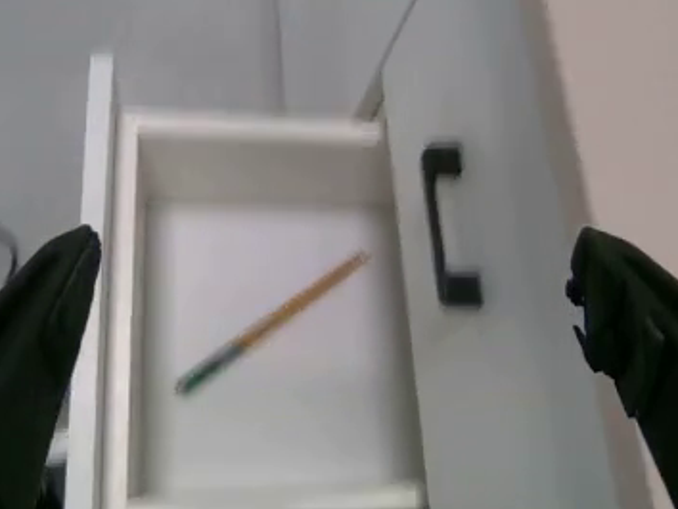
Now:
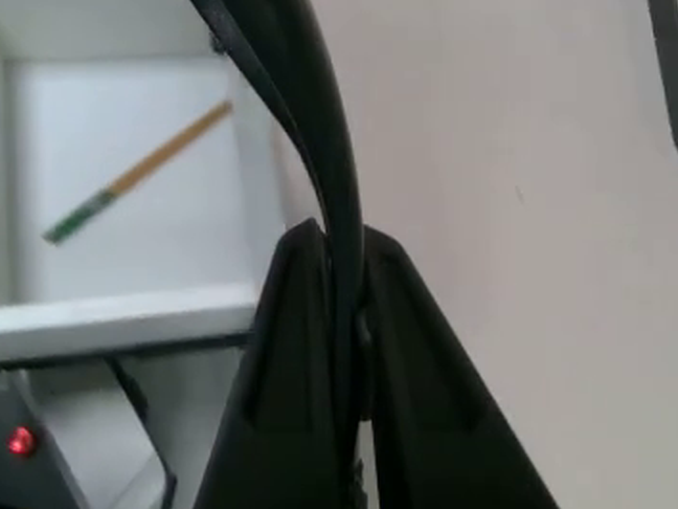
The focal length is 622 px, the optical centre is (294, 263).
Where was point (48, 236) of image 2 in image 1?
[178, 389]
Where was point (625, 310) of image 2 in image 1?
out of view
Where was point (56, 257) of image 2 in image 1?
[184, 413]
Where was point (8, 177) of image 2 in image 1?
[141, 319]
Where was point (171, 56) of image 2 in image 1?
[308, 203]
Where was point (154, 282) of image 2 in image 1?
[280, 443]
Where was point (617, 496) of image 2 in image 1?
out of view
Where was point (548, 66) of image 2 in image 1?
out of view
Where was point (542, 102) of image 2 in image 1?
out of view
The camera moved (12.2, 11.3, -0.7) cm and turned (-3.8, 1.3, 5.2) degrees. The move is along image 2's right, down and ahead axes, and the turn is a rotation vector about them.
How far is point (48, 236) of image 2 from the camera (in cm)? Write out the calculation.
In image 1: (178, 389)
Lens distortion: small
With the camera's turn undone = (178, 389) rotated by (3.8, -1.3, -5.2) degrees = (175, 358)
Parallax in x = 175 − 48 = 127 px
Pixels from centre = 175 − 294 = -119 px
Depth = (focal length × move right − pixels from centre × move ahead) ÷ parallax = (622 × 12.2 − (-119) × (-0.7)) ÷ 127 = (7588.4 − 83.3) ÷ 127 = 7505.1 ÷ 127 = 59.1 cm
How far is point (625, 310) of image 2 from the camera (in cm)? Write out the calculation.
In image 1: out of view, so can't triangulate
Depth ≈ 20.6 cm
